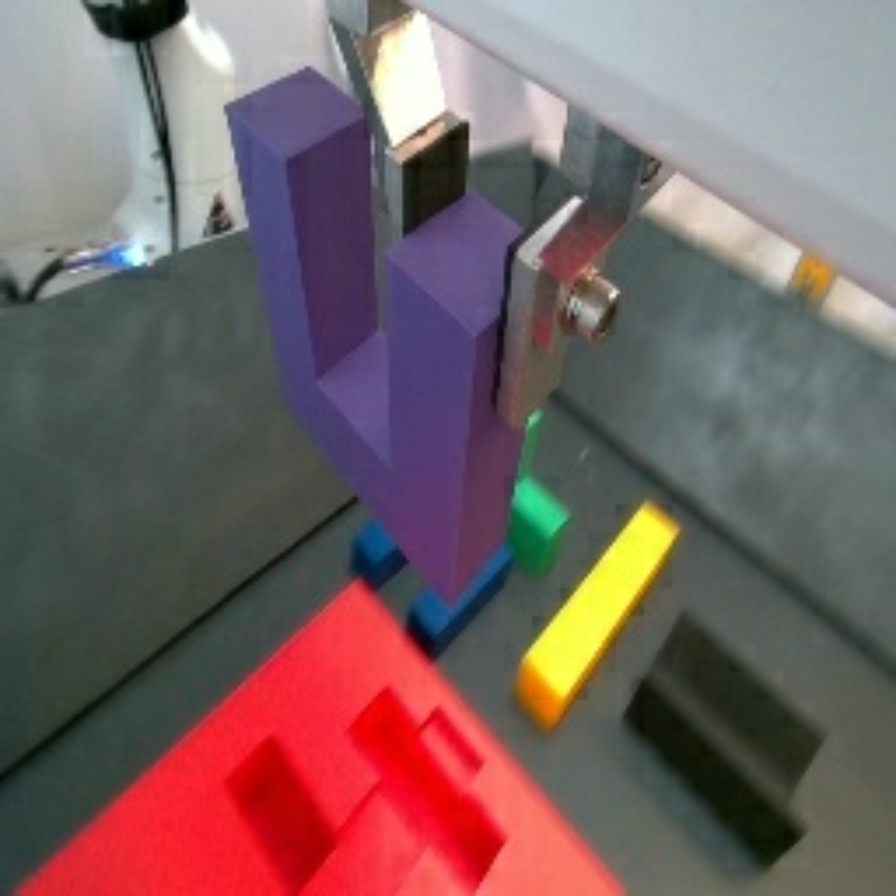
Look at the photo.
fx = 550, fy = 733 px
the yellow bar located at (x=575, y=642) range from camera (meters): 0.430
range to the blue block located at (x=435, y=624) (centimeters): 42.9
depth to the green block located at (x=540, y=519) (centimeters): 49.1
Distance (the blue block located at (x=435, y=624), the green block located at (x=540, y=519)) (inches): 4.9
